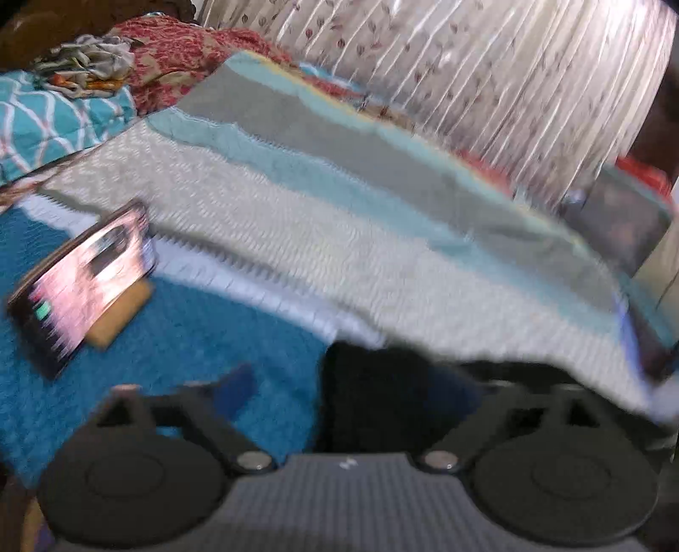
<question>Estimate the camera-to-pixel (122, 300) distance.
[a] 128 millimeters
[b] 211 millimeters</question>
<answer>b</answer>
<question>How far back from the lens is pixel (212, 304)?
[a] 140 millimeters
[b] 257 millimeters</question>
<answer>b</answer>
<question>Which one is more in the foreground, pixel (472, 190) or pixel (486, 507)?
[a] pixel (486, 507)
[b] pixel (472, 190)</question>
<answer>a</answer>
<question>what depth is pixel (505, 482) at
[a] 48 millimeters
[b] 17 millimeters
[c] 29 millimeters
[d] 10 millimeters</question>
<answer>a</answer>
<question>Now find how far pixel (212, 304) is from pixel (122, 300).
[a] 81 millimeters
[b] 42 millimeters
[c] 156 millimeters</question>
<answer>a</answer>
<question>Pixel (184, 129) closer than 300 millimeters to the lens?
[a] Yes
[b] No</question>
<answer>b</answer>
